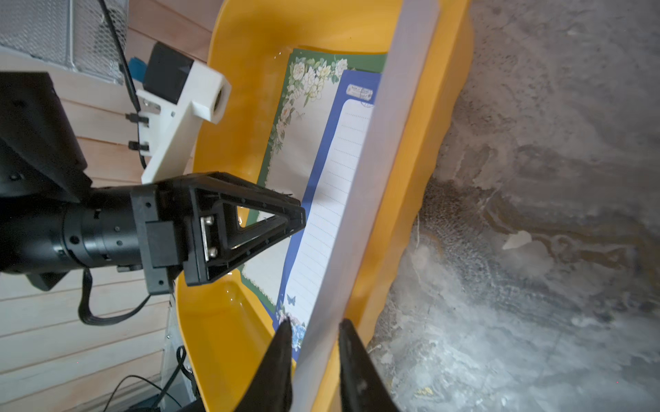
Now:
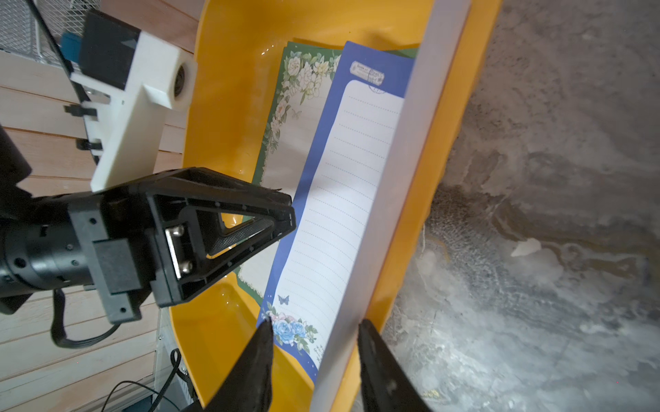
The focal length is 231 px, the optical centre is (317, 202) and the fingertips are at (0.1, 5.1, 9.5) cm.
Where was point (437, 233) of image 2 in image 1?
[431, 228]
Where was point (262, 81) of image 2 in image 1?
[269, 86]
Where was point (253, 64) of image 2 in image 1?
[262, 70]
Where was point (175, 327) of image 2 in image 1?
[181, 323]
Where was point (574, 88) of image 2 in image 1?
[561, 82]
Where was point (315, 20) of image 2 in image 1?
[318, 29]
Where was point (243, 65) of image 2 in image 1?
[252, 71]
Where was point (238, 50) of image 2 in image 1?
[248, 58]
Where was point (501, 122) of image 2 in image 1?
[491, 117]
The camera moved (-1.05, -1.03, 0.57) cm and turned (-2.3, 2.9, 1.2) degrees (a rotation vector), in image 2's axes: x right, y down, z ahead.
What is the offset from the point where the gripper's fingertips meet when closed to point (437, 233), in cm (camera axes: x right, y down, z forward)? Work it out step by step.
In image 1: (431, 228)
Lens distortion: small
With the camera's turn undone = (431, 228) rotated by (2.3, -2.9, -1.2) degrees = (417, 216)
Shift in x = 417 - 437 = -20 px
Pixels from centre = 417 - 317 = 100 px
Depth = (focal length · move right - pixels from centre · move ahead) / shift = (231 · (-1.05) - 100 · 0.57) / (-20) = (-242.55 - 57) / (-20) = -299.55 / (-20) = 15.0 cm
Right of the camera ≈ 7.9 cm
Down from the camera ≈ 1.9 cm
Offset = (right, down, depth) - fingertips = (7.9, 1.9, 15.0) - (0.1, 5.1, 9.5) = (7.8, -3.2, 5.5) cm
Between the fingers? no
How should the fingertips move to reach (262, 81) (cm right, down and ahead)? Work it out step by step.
In image 1: (269, 86)
Lens distortion: small
With the camera's turn undone = (269, 86) rotated by (2.3, -2.9, -1.2) degrees = (253, 74)
Shift in x = 253 - 262 = -9 px, too small to triangulate
Estimated depth ≈ 25.0 cm
Right of the camera ≈ -5.9 cm
Down from the camera ≈ -12.3 cm
Offset = (right, down, depth) - fingertips = (-5.9, -12.3, 25.0) - (0.1, 5.1, 9.5) = (-6.0, -17.4, 15.5) cm
Between the fingers? no
